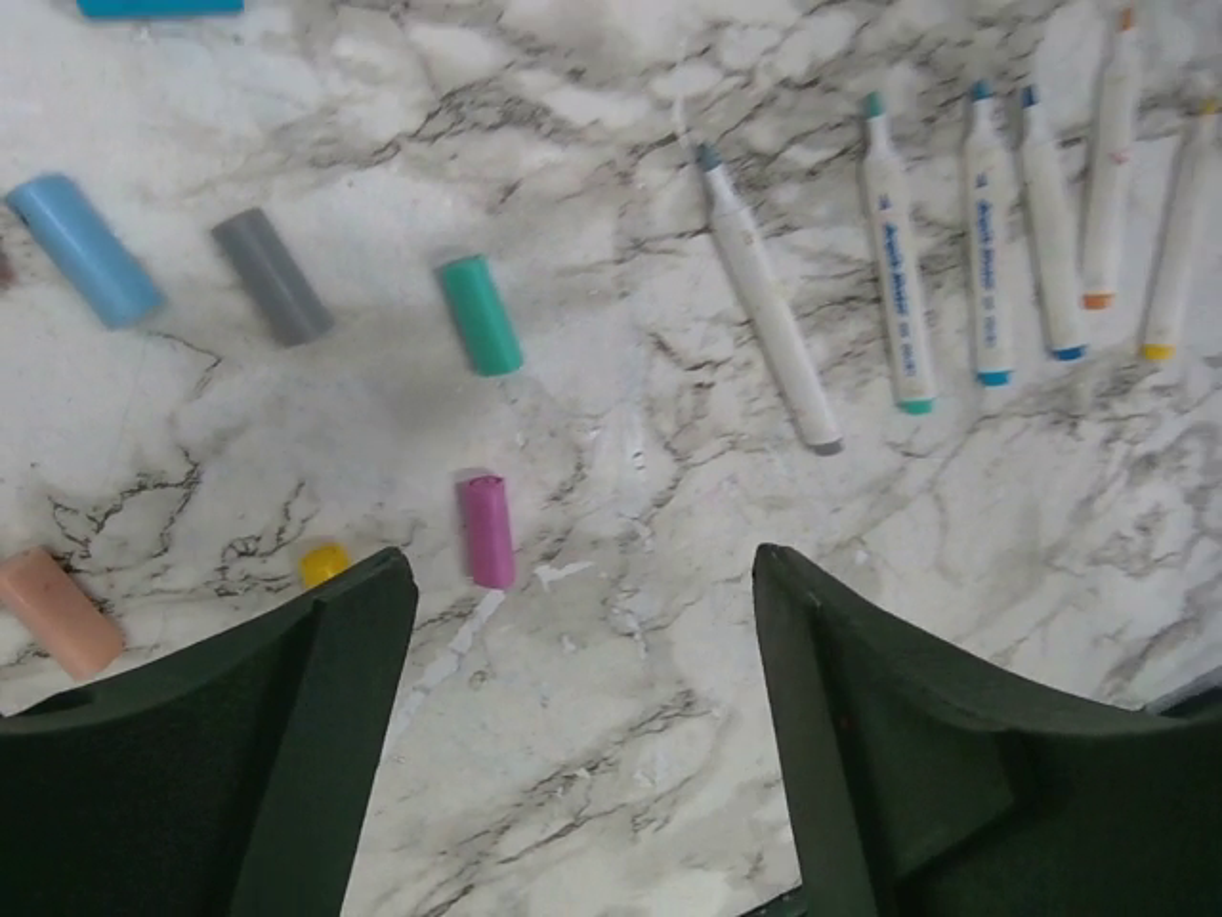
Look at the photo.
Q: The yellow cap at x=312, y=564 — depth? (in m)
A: 0.194 meters.
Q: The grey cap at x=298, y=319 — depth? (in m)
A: 0.175 meters.
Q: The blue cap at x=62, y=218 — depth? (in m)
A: 0.148 meters.
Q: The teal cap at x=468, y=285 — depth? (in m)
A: 0.191 meters.
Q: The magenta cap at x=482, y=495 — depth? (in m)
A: 0.208 meters.
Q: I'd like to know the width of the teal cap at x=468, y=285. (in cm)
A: 1.3 centimeters.
